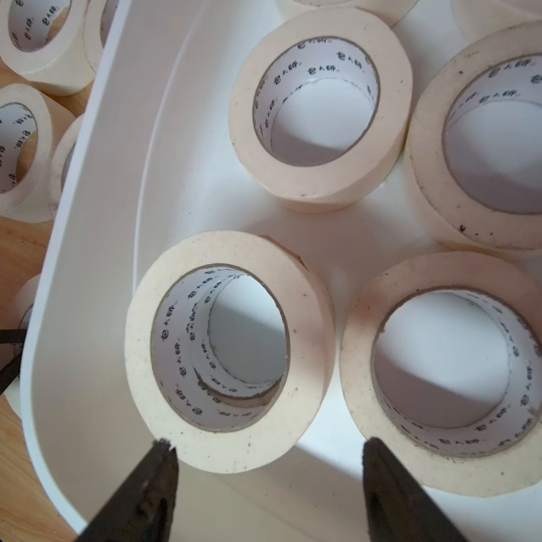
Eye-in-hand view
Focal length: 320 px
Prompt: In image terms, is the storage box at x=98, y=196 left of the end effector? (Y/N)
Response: Y.

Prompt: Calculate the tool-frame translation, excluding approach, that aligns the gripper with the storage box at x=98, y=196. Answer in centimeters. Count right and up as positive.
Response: (-11.0, 4.0)

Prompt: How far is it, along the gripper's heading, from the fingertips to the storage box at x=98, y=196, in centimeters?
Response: 14.2

